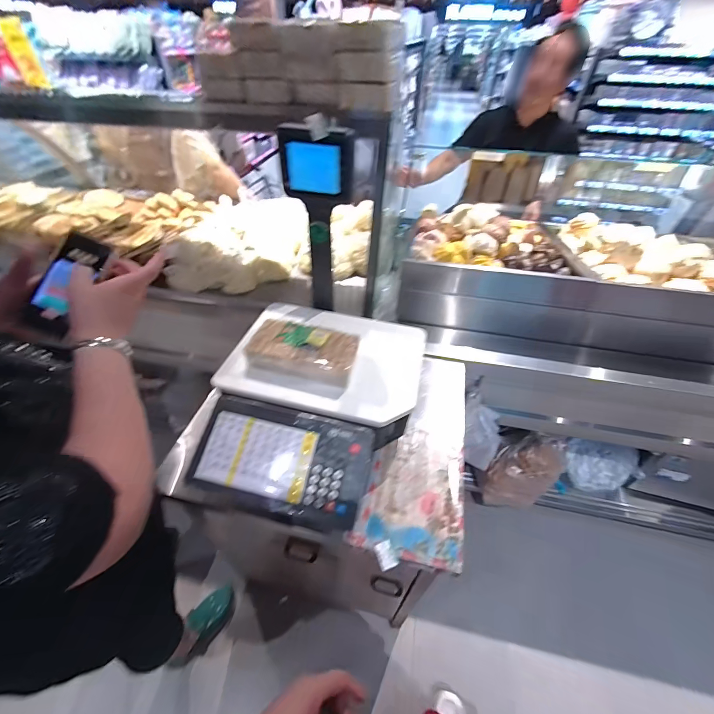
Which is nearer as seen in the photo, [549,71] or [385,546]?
[385,546]

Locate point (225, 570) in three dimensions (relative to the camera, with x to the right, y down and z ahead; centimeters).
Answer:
(-50.4, 82.0, 127.6)

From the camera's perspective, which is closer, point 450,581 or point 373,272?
point 373,272

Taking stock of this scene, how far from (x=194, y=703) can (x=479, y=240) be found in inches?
64.00

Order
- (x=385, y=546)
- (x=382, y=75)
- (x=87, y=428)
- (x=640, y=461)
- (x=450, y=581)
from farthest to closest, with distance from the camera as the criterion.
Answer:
(x=450, y=581) → (x=640, y=461) → (x=382, y=75) → (x=385, y=546) → (x=87, y=428)

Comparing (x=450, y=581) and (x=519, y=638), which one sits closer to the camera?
(x=519, y=638)

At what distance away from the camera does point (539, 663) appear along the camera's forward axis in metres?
1.102

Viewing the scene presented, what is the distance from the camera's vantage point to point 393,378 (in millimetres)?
676

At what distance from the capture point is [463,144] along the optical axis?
157.0 centimetres

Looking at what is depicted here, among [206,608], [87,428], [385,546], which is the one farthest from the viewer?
[206,608]

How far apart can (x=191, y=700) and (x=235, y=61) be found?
1786 mm

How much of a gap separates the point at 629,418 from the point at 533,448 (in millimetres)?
630

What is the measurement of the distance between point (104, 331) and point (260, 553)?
3.462ft

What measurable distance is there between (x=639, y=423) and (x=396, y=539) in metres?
1.404

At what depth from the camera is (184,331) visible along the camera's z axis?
1.608m

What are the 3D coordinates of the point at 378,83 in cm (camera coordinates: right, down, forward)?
(4.9, -61.8, 75.1)

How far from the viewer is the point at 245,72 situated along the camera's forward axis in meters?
0.831

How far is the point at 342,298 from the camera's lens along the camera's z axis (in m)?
1.279

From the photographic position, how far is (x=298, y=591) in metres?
1.200

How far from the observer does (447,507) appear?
62.0 centimetres

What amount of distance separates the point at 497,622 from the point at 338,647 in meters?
0.733

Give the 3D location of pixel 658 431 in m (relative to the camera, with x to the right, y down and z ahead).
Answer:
(1.248, 0.308, 1.377)

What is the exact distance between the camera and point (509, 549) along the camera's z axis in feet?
5.138
